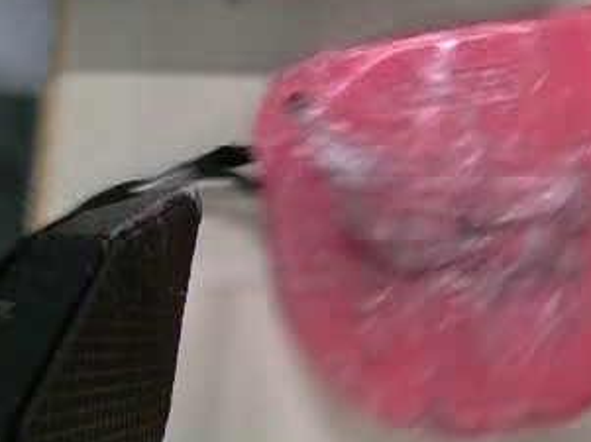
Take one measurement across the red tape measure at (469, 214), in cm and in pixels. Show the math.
True span ≈ 5.7 cm
Opposite edges: (435, 32), (511, 433)
Span in the image = √((511 - 435)² + (433 - 32)²) = 408 px
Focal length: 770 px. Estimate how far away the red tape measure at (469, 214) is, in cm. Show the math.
Distance from the camera = focal length · true span / span in the image = 770 · 5.7 / 408 = 10.8 cm
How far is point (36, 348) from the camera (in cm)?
6.1
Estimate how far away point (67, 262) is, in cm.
7.0
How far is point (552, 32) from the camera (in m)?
0.112
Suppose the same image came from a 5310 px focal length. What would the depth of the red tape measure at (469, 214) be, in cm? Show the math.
Distance from the camera = focal length · true span / span in the image = 5310 · 5.7 / 408 = 74.2 cm
